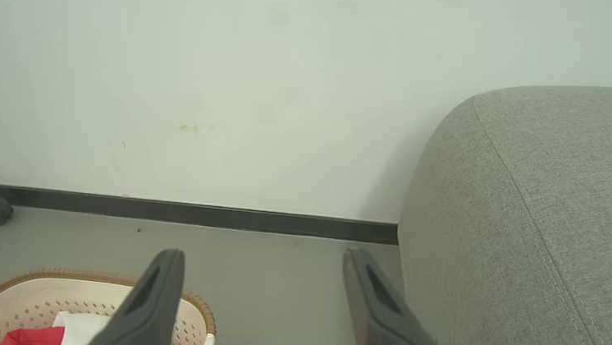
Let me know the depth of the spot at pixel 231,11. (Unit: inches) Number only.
22.9
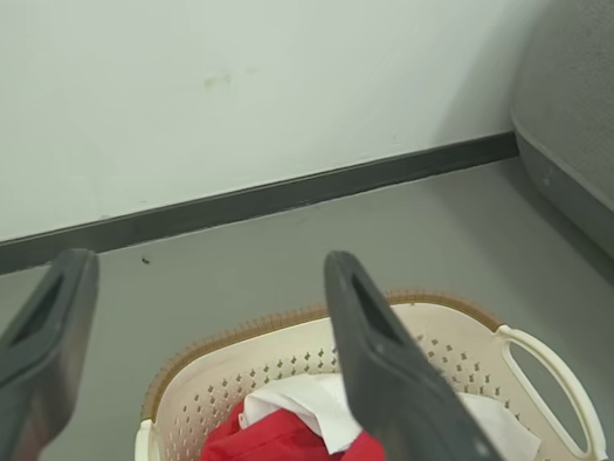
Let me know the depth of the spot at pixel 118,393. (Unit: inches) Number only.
21.9
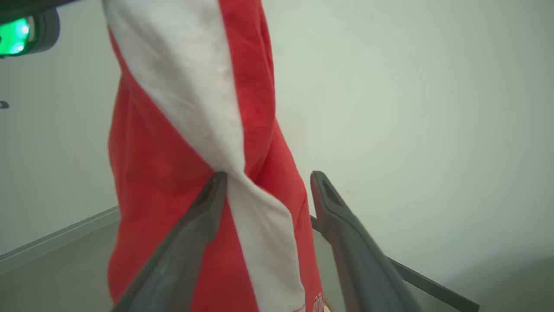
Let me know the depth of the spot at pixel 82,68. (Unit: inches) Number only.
21.1
